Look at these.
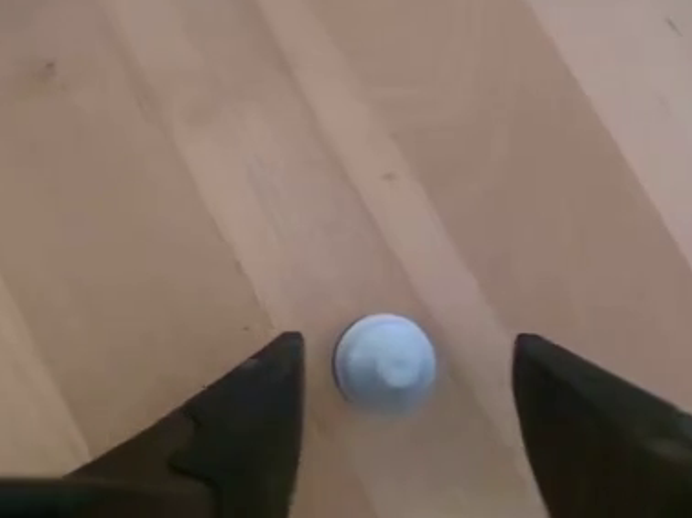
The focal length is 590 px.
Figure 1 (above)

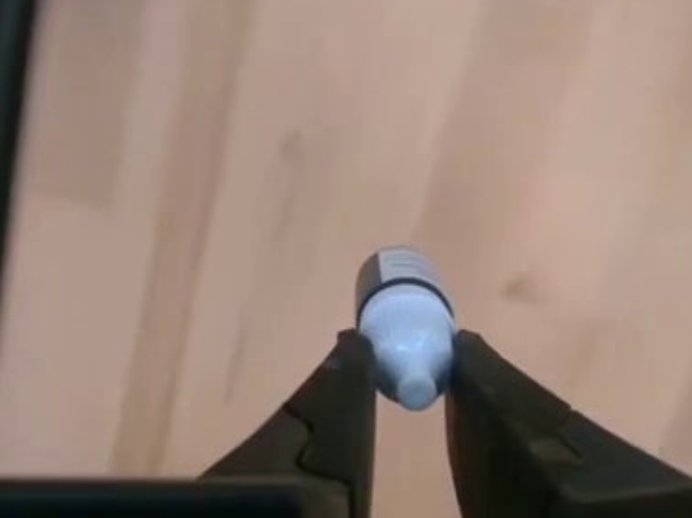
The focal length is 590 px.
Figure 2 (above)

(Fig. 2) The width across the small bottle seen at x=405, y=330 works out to 16 mm.
